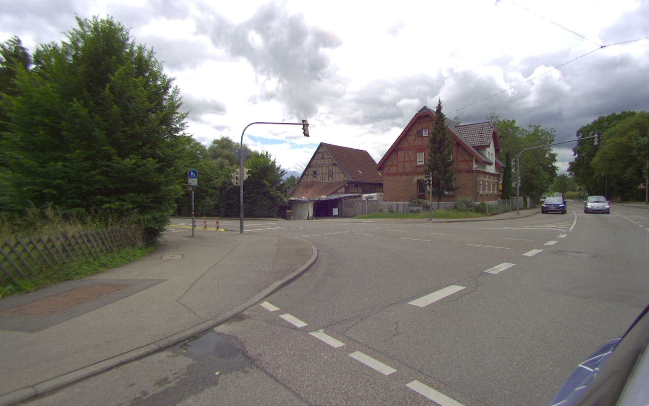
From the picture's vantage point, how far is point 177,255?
928cm

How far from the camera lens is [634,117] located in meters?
59.9

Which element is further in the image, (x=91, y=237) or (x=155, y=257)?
(x=155, y=257)

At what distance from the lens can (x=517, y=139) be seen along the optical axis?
45528 mm

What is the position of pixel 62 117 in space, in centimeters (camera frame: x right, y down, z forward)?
(-752, -227, 978)

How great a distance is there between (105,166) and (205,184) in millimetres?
40984

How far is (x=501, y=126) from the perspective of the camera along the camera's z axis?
138ft

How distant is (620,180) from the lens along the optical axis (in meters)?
68.6

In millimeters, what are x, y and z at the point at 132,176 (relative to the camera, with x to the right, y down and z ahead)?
(-5691, -668, 10169)

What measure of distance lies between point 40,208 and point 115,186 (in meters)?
2.11

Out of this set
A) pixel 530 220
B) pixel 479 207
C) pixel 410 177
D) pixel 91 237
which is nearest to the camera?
pixel 91 237

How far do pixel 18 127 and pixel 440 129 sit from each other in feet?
96.4

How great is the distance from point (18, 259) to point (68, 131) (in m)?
5.79

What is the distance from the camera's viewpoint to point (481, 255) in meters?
8.80

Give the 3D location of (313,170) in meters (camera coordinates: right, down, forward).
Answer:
(-1.12, -4.43, 54.57)

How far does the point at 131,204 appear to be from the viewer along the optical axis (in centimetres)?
1035

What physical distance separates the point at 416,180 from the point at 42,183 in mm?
31892

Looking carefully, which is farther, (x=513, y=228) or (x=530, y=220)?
(x=530, y=220)

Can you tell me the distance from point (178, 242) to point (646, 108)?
77.9 meters

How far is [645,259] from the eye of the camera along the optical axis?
8.26 metres

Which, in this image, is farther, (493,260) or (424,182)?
(424,182)

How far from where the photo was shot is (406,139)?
119ft

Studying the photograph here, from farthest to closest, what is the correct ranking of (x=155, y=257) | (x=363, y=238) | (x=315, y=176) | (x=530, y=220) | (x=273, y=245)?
1. (x=315, y=176)
2. (x=530, y=220)
3. (x=363, y=238)
4. (x=273, y=245)
5. (x=155, y=257)
